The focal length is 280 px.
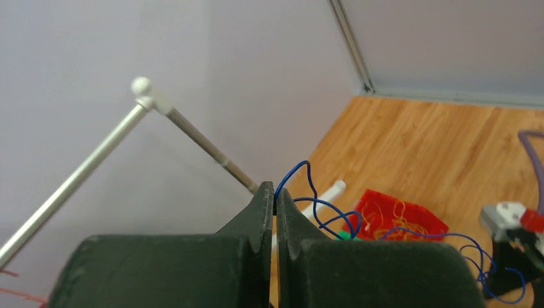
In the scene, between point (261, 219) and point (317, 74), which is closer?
point (261, 219)

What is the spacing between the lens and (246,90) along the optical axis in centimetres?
74.7

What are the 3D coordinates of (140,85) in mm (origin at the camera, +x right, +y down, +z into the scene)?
(-198, -104, 400)

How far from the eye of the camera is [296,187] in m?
0.904

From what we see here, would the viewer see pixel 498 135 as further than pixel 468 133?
No

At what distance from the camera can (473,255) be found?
1.779 ft

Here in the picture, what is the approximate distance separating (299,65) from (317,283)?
0.868 metres

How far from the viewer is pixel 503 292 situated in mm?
390

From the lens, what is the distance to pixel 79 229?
0.571 m

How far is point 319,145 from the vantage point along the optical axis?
974 millimetres

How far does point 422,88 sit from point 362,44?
25.2 centimetres

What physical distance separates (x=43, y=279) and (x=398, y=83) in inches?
43.82

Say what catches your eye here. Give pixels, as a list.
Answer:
- blue cable (316, 201)

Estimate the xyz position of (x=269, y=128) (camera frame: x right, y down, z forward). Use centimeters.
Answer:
(-2.1, -8.6, 82.6)

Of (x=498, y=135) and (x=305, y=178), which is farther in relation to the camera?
(x=305, y=178)

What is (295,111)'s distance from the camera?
0.877 meters

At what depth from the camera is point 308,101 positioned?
90.2cm

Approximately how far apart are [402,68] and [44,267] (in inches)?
42.52
